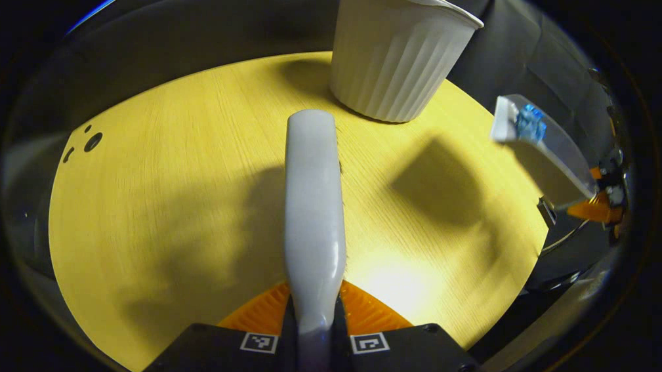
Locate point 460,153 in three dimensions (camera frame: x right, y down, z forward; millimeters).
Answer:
(191, -53, 261)

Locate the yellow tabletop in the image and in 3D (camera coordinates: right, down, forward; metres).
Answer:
(173,197), at (-0.150, 0.013, 0.160)

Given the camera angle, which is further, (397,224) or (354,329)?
(397,224)

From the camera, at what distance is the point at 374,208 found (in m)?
0.19

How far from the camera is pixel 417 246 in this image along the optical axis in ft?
0.59

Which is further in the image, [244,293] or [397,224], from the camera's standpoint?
[397,224]

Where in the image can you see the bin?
(396, 52)

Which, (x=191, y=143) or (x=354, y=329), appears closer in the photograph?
(x=354, y=329)

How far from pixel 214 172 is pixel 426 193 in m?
0.22

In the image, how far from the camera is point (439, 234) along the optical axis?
191 millimetres

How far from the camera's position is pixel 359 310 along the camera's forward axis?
0.299 ft

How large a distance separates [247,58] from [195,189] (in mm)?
303

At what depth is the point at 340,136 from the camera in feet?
0.76

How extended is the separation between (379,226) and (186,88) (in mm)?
350

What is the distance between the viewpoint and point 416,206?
203mm

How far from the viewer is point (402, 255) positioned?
0.572ft

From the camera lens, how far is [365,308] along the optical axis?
0.302 ft

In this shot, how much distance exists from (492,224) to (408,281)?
0.510 ft

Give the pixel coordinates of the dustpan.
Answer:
(542,151)

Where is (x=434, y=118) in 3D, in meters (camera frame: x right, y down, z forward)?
(0.168, -0.122, 0.292)
